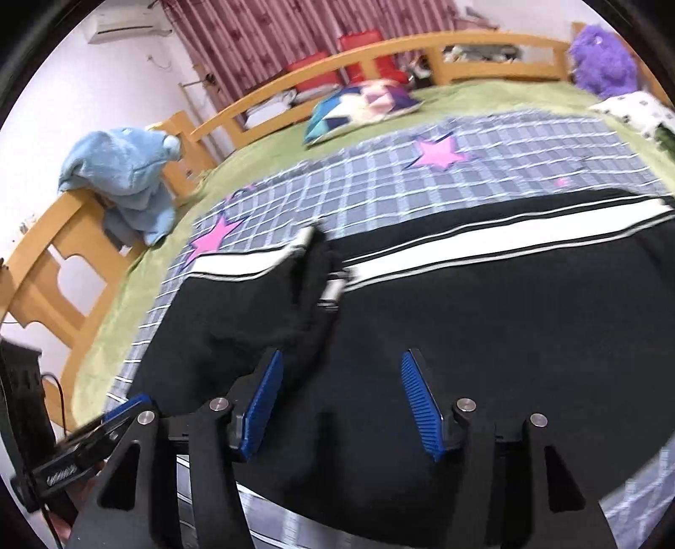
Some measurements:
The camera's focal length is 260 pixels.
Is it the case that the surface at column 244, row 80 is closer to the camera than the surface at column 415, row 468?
no
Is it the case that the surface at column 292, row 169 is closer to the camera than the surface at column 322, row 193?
no
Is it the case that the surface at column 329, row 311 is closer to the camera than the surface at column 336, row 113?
yes
